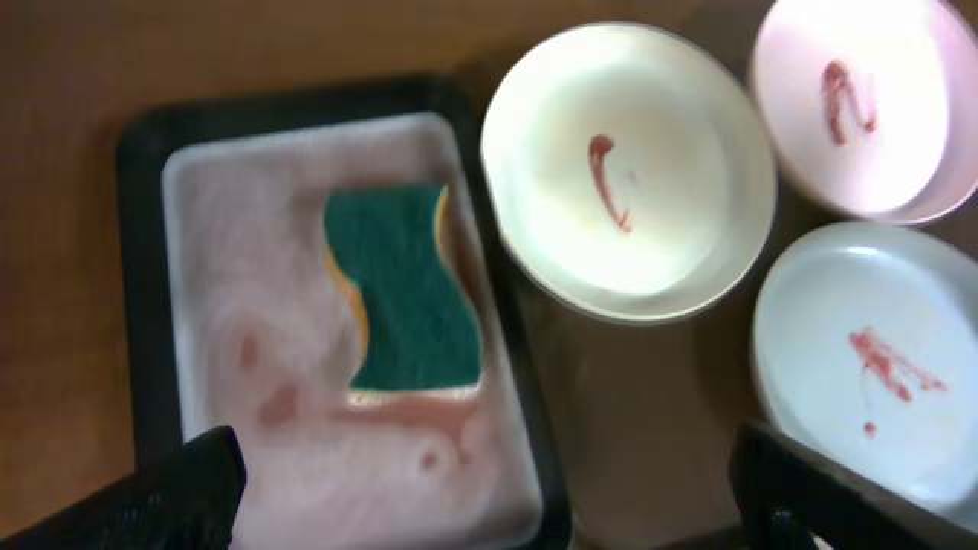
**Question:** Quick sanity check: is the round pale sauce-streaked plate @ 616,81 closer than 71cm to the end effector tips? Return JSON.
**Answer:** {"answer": true}

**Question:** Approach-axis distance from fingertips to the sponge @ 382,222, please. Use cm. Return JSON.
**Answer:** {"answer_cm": 18.0}

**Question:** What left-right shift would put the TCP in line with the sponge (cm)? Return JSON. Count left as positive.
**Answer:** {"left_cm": 5.7}

